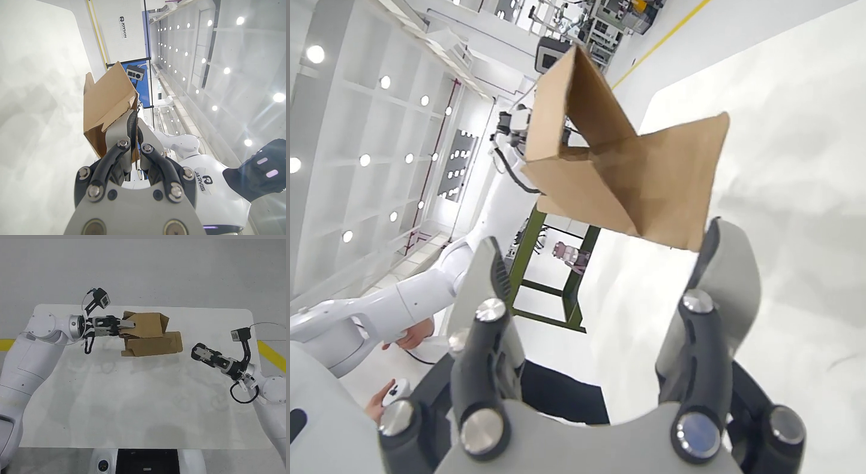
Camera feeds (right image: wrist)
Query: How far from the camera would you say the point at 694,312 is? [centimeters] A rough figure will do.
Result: About 7 centimeters.
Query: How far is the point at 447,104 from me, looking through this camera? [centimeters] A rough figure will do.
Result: About 661 centimeters.
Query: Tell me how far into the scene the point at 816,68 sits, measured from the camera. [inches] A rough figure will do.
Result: About 10 inches.
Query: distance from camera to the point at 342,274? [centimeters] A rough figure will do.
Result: About 551 centimeters.
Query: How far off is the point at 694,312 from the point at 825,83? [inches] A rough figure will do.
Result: About 12 inches.
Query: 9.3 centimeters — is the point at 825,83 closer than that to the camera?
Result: No.
